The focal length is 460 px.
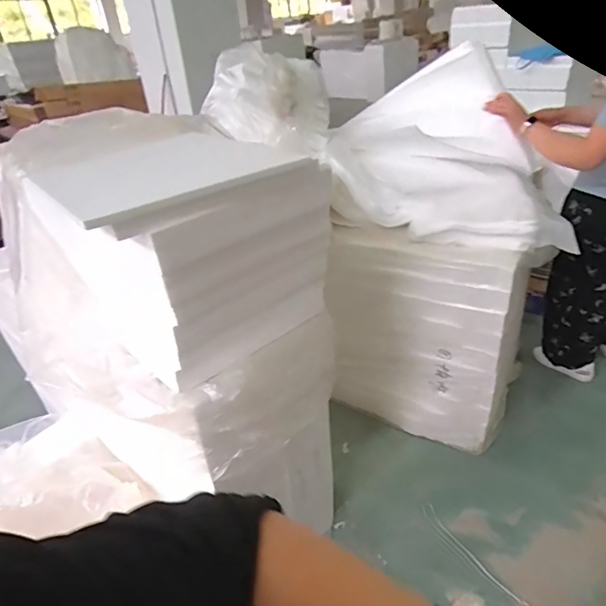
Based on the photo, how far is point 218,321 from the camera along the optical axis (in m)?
0.856

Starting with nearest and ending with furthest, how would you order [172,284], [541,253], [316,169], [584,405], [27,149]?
[172,284] < [316,169] < [27,149] < [541,253] < [584,405]

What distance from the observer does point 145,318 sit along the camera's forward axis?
1.038m

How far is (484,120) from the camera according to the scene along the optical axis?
1.528 metres

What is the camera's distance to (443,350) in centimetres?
159.2

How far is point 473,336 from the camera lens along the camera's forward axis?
4.938ft

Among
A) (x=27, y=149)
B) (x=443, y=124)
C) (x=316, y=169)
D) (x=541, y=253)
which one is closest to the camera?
(x=316, y=169)

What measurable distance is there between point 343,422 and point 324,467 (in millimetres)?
576

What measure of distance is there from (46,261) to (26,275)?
0.047 metres

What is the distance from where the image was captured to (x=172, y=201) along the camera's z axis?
2.204 feet

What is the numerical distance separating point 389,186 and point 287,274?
74.9cm

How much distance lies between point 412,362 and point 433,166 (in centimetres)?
67.9

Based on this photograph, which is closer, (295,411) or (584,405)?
(295,411)

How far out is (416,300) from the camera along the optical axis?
150.9cm

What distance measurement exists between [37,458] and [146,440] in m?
0.321

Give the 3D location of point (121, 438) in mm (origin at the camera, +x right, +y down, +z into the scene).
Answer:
(-595, 445, 1507)

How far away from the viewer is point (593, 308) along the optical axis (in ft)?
5.926

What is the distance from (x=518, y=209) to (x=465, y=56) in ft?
1.672

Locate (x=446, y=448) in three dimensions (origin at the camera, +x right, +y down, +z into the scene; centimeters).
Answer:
(55.2, 56.1, 176.8)

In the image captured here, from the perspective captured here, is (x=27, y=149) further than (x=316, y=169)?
Yes

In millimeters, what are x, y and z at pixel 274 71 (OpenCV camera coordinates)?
(-101, -812, 1610)

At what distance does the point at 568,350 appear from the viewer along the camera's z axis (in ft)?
6.454

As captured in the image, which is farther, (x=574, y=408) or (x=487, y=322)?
(x=574, y=408)
